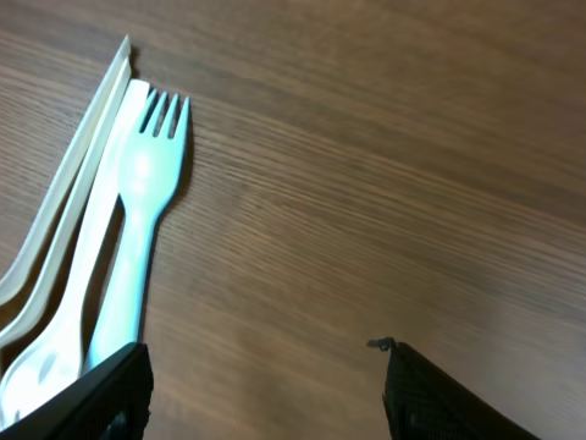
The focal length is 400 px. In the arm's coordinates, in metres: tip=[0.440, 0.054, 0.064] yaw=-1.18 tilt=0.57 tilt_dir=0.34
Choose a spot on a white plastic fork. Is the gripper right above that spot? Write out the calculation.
White plastic fork: pixel (153, 154)
Going straight down, the gripper lands at: (263, 320)
Offset right in the image ~ -0.047 m
Offset up in the image ~ 0.069 m
Image right, in the arm's axes = (cos(yaw), sin(yaw)) = (cos(-1.18), sin(-1.18)) = (0.381, -0.925)
Image up, in the arm's axes = (-sin(yaw), cos(yaw)) = (0.925, 0.381)
Move = offset right * image right + offset up * image up = -0.047 * (0.381, -0.925) + 0.069 * (0.925, 0.381) = (0.046, 0.070) m
New position = tip + move = (0.440, 0.054) + (0.046, 0.070) = (0.486, 0.124) m
Length of the move = sqrt(0.046**2 + 0.070**2) = 0.084 m
Lined up (within 0.02 m)? 0.084 >= 0.02, so no
